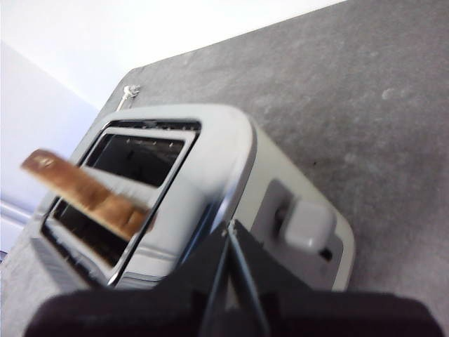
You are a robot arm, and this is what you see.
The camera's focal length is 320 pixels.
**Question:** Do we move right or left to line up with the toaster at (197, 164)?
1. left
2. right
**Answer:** 1

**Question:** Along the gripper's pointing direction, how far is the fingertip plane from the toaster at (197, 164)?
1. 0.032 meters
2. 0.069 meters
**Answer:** 2

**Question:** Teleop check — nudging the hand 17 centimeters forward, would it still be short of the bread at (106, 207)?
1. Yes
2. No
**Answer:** 2

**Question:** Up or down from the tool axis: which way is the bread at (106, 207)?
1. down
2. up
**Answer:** 1

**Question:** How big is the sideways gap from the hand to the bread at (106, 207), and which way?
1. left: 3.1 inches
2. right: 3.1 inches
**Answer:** 1

